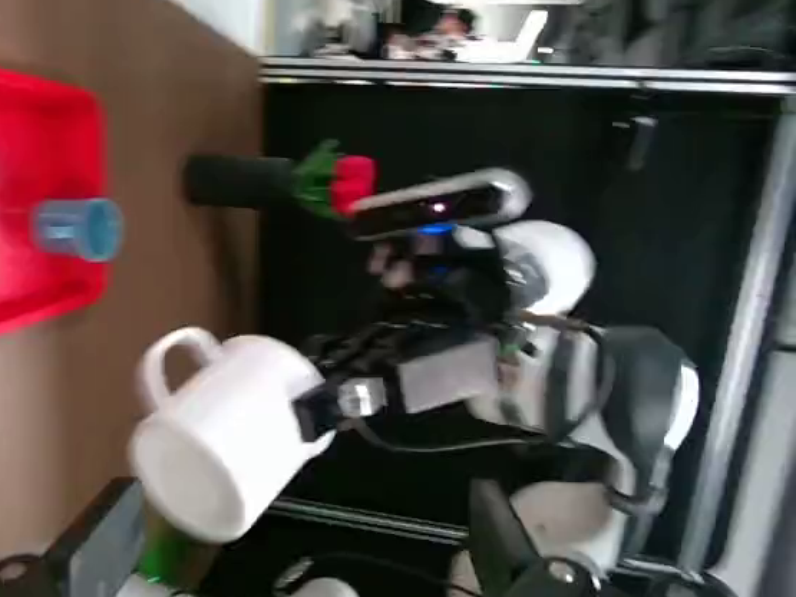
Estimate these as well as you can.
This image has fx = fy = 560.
To center the gripper on the white cup, go left or right?
1) right 2) left
Answer:
2
Moving forward 3.4 inches along where it's aimed, does the hand stay short of the white cup?
1) Yes 2) No
Answer:
1
